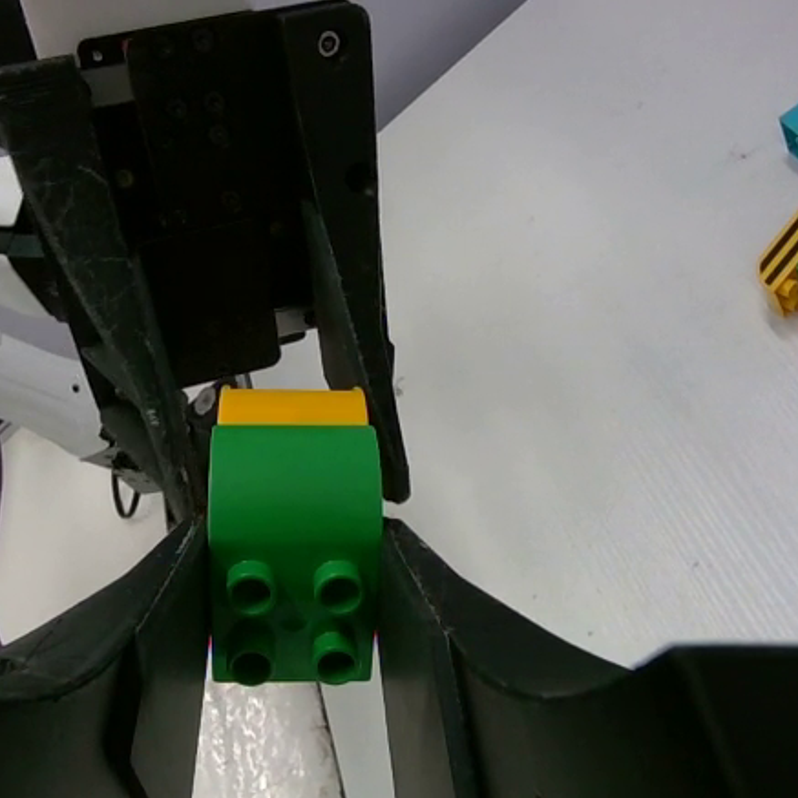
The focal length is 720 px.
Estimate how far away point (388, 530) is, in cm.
13.0
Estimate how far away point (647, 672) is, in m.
0.037
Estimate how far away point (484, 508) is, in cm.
48.3
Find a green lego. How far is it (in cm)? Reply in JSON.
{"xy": [298, 541], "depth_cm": 12.9}
